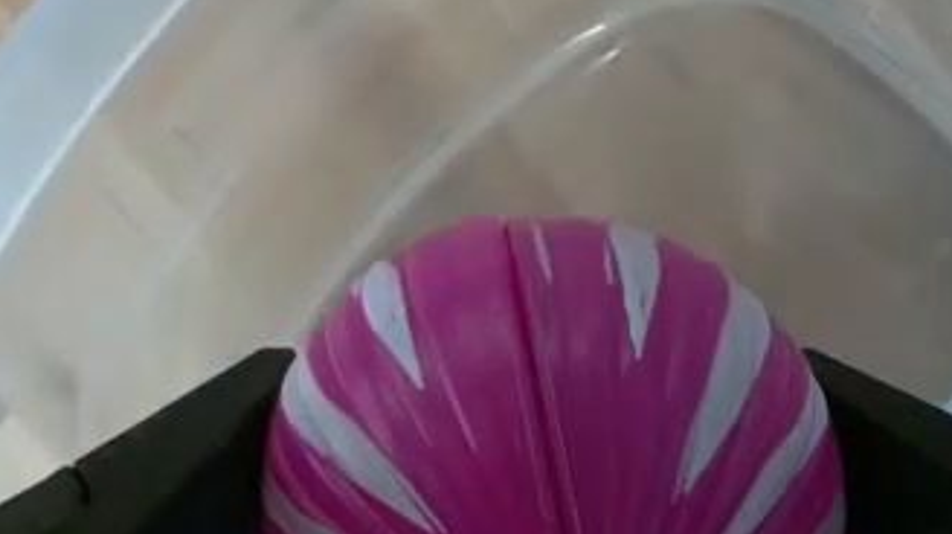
how far r the fingers from the purple-and-white striped toy vegetable
0.037 m
